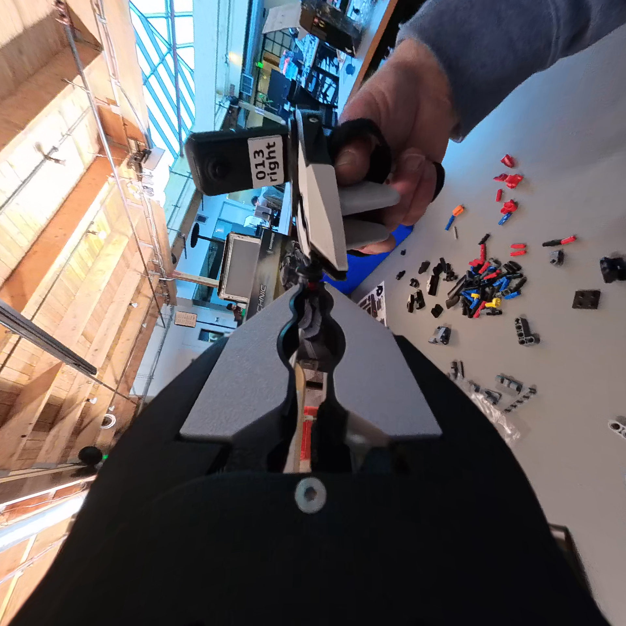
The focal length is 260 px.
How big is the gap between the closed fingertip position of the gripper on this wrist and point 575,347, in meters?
0.253

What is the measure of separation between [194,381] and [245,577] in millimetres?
49

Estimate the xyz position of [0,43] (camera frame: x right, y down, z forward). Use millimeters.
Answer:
(-2748, -2369, 2312)

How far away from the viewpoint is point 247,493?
1.94 inches

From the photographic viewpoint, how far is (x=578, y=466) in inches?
8.47

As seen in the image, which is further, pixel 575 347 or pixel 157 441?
pixel 575 347

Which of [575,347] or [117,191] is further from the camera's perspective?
[117,191]

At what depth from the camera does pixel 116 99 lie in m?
3.600

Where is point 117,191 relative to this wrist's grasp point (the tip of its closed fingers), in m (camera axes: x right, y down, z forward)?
(-3.381, -2.076, 4.383)

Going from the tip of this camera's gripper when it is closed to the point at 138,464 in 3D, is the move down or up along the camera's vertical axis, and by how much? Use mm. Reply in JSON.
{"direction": "down", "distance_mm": 49}

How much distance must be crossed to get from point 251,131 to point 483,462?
0.824 ft

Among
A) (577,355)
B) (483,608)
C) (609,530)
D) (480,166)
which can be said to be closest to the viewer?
(483,608)

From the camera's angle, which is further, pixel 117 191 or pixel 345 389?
pixel 117 191

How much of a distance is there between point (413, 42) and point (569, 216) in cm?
22.0

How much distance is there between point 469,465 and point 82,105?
533.5 centimetres

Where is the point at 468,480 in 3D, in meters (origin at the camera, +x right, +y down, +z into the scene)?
(0.032, 0.035, 0.055)

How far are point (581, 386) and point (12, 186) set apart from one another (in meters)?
4.387

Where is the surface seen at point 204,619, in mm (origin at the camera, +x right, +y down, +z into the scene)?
(-15, 43, 37)

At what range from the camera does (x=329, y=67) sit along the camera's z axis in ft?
16.050

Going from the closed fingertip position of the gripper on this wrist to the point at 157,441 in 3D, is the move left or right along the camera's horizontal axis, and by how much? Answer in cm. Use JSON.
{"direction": "left", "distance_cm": 3.7}

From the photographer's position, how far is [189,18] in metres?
4.731

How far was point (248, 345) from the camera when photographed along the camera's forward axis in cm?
9.0

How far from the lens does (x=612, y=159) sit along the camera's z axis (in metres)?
0.239

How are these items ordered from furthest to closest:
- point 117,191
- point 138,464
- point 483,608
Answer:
1. point 117,191
2. point 138,464
3. point 483,608

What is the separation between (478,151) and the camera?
394 mm

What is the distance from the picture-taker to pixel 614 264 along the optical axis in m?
0.212

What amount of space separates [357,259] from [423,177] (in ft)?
1.284
